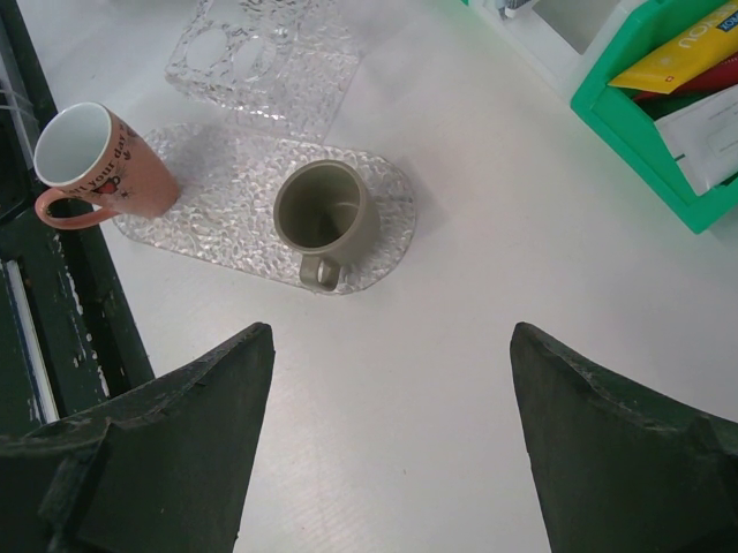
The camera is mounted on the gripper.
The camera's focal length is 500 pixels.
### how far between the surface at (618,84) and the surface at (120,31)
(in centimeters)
50.1 cm

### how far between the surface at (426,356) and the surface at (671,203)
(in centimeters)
18.1 cm

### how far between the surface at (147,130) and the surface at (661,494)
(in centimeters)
51.3 cm

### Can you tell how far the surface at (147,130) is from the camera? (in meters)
0.481 m

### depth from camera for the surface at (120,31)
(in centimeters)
53.8 cm

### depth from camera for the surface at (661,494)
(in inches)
2.5 in

